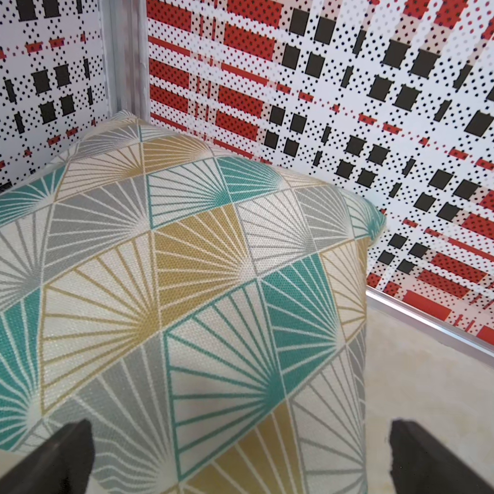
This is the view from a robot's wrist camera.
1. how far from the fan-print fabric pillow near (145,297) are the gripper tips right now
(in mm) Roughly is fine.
121
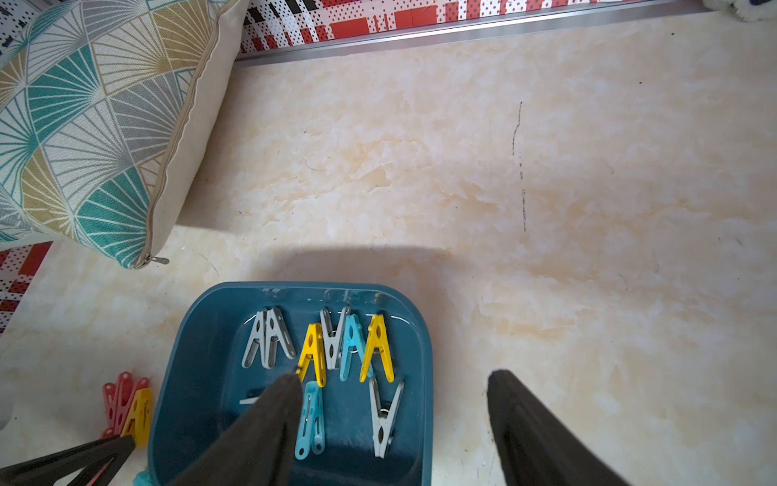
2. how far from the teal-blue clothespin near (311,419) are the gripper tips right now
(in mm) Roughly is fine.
201
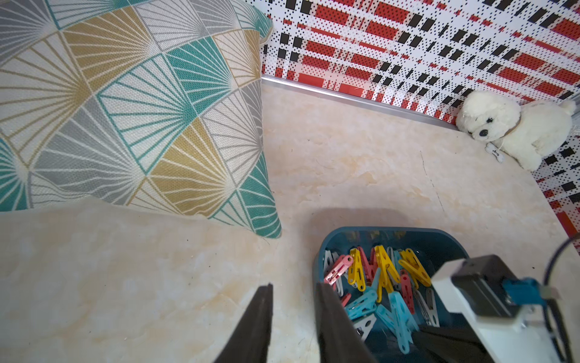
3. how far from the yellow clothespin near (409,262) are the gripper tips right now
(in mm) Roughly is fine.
320
